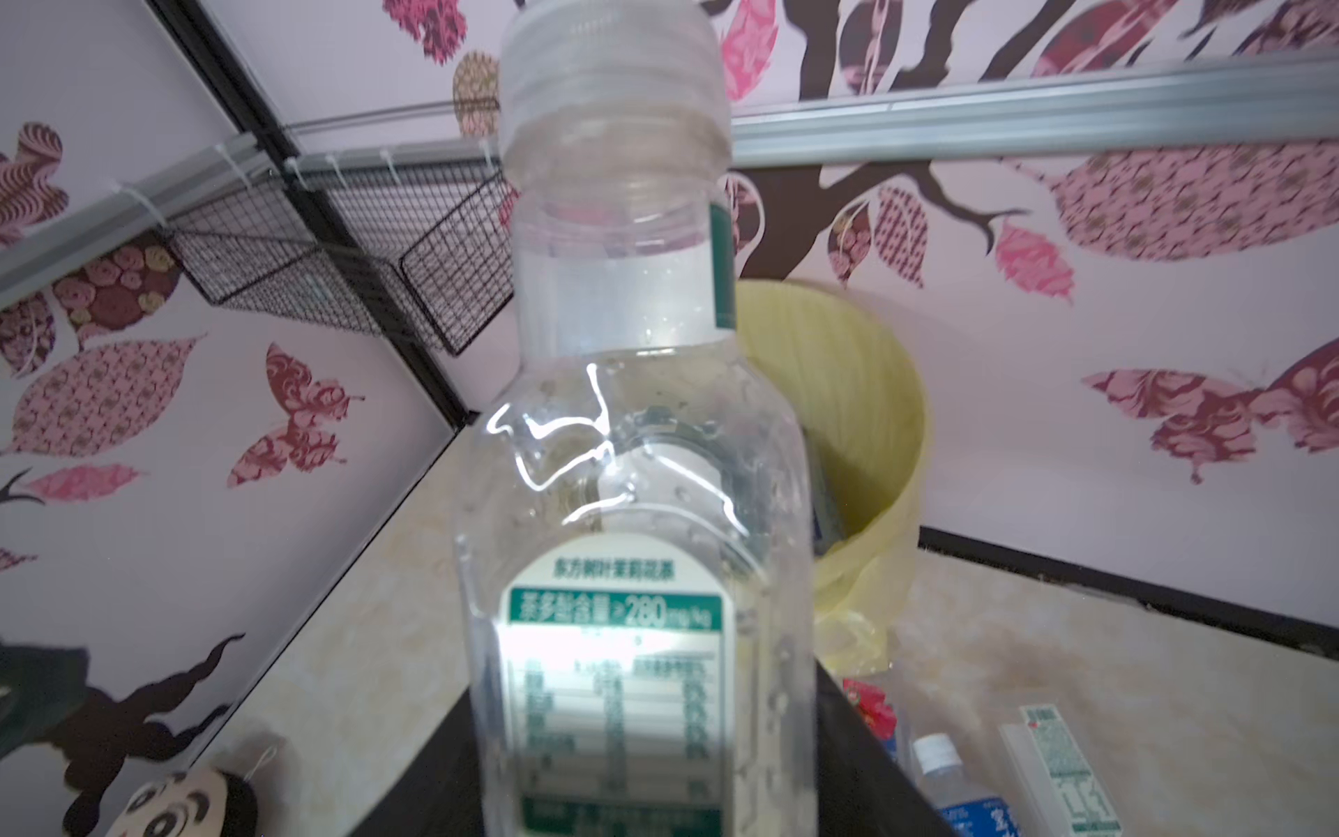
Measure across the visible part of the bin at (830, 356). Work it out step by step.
True size ≈ 23.3 cm
Edges: (812, 287), (893, 621)
Size in the image = √((893 - 812)² + (621 - 287)²) = 344 px
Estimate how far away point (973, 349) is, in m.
0.411
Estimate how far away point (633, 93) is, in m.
0.066
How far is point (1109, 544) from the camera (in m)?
0.474
